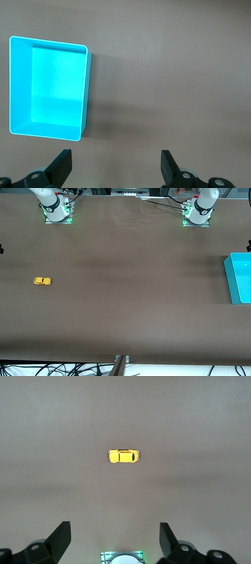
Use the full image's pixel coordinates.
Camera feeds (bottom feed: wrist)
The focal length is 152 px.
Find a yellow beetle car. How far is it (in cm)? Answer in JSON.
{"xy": [123, 456], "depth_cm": 52.8}
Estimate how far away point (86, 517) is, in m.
0.641
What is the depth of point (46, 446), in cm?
55.3
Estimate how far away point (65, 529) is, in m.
0.138
